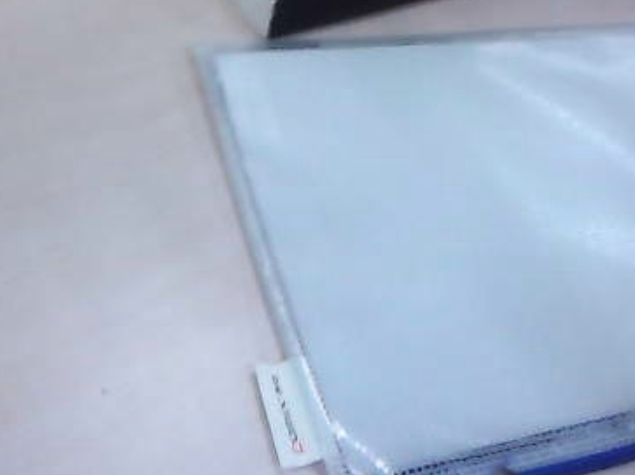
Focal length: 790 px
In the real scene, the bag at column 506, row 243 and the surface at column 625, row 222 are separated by 74 millimetres, point to point.
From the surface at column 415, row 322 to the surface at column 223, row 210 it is 97 millimetres.
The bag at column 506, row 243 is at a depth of 391 millimetres.
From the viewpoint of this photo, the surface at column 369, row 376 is 331 millimetres away.
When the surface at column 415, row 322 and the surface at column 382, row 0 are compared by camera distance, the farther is the surface at column 382, row 0.
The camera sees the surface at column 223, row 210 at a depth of 352 millimetres.
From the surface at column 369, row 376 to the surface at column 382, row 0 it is 227 millimetres.
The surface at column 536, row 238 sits 398 millimetres from the camera.
